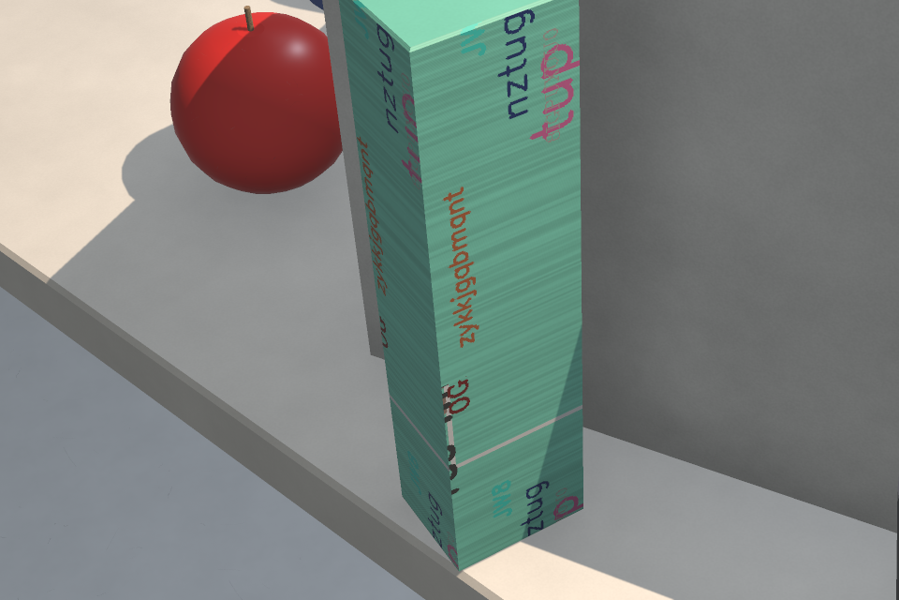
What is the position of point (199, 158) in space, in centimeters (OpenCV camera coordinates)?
(-10.0, -5.7, 61.1)

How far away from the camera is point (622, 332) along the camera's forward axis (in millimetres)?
489

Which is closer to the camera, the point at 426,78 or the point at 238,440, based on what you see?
the point at 426,78

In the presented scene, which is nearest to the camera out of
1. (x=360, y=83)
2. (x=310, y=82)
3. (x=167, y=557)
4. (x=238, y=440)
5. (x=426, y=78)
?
(x=426, y=78)

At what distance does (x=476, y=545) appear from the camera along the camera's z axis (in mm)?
480

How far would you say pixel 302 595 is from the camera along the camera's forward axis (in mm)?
1528

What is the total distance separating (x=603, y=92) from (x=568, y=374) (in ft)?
0.278

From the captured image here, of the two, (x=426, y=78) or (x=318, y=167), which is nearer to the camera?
(x=426, y=78)

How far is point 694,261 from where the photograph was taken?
455 mm

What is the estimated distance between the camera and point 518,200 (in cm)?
40.2

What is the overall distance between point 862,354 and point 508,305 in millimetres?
107

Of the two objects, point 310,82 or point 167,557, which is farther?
point 167,557

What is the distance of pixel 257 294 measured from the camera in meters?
0.591

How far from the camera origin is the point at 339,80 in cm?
48.1

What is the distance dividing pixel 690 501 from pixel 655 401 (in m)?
0.034

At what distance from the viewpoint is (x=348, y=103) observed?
48.5 cm

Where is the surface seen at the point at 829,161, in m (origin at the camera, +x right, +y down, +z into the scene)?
(0.102, -0.037, 0.409)

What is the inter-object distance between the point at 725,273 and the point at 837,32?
92 millimetres

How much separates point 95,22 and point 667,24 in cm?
42.4

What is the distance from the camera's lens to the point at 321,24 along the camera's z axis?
739 millimetres

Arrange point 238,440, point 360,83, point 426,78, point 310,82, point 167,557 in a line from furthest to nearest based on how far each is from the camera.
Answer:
1. point 167,557
2. point 310,82
3. point 238,440
4. point 360,83
5. point 426,78

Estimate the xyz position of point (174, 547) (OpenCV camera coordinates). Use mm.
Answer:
(-286, 258, 1585)

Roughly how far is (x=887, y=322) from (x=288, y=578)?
1.181 meters
